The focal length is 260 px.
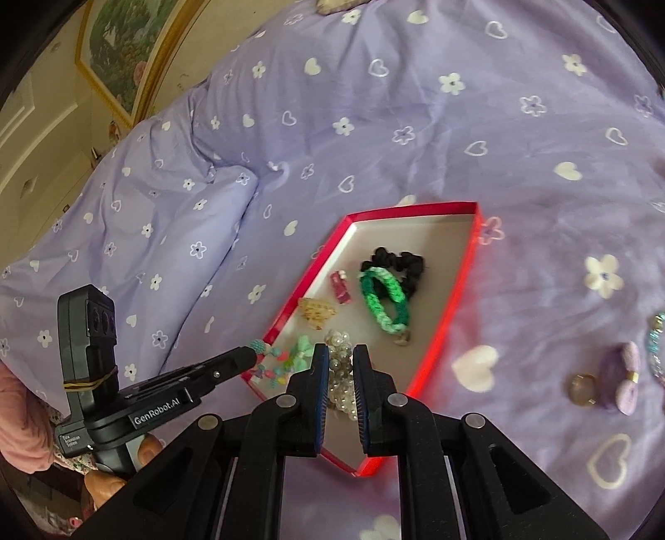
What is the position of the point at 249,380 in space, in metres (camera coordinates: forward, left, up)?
(0.307, 0.115, -0.127)

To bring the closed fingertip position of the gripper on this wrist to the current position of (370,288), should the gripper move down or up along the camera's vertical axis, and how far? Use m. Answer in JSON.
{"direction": "up", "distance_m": 0.032}

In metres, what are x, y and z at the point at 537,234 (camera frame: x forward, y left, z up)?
(0.192, -0.198, 0.049)

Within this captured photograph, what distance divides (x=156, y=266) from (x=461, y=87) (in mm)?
793

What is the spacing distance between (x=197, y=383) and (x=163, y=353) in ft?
1.621

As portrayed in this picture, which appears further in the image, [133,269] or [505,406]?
[133,269]

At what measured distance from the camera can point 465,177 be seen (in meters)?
0.294

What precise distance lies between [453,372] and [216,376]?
182 millimetres

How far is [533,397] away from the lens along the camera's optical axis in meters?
0.125

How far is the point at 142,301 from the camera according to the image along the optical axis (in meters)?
0.535

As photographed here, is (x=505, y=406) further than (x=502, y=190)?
No

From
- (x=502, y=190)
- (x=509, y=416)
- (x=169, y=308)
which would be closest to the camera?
(x=509, y=416)

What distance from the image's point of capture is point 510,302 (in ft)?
0.593

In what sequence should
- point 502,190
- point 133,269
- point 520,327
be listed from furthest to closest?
point 133,269, point 502,190, point 520,327

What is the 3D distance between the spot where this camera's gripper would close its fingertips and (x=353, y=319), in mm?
156

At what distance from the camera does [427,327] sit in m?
0.221

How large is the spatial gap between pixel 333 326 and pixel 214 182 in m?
0.679

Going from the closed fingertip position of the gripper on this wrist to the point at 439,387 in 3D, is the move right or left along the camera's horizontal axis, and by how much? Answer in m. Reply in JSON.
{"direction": "right", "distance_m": 0.079}

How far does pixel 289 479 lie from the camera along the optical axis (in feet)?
0.633

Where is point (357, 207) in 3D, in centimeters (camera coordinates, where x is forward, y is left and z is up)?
(41.4, -3.5, 12.7)

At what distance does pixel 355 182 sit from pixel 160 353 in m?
0.589

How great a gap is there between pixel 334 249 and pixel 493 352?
269mm

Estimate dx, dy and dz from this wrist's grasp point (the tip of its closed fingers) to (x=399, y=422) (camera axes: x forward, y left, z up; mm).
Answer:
(-61, -18, -5)

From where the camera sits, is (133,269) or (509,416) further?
(133,269)

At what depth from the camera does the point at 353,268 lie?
341 millimetres

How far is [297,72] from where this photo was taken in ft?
1.272

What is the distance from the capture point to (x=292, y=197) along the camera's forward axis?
0.560m
